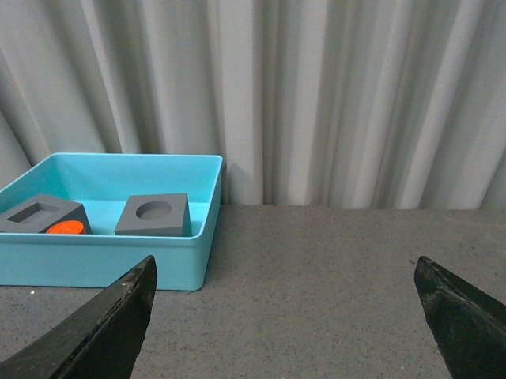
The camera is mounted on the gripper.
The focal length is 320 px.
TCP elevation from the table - 26.6 cm
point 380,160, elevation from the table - 9.4 cm
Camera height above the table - 33.7 cm
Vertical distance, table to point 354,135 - 13.8 cm
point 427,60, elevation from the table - 26.7 cm
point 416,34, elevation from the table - 30.4 cm
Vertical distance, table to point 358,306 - 0.0 cm
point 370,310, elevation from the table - 0.0 cm
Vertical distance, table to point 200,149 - 10.4 cm
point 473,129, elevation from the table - 15.7 cm
